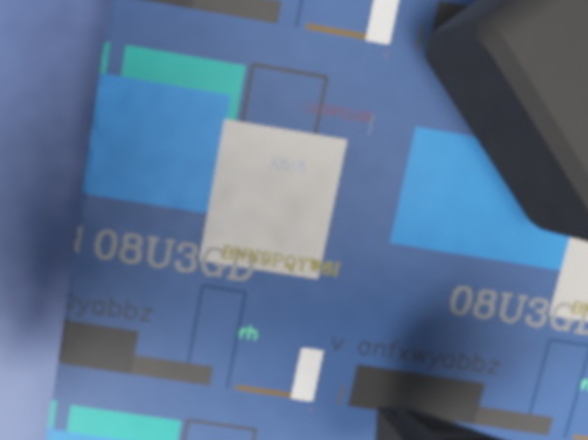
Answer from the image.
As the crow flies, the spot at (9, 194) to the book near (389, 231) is 7.8 centimeters.
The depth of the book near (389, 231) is 12.1 centimeters.
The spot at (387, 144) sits 11.8 centimeters from the camera.
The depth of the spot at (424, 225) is 12.2 centimeters.
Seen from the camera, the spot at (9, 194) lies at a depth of 11.8 centimeters.
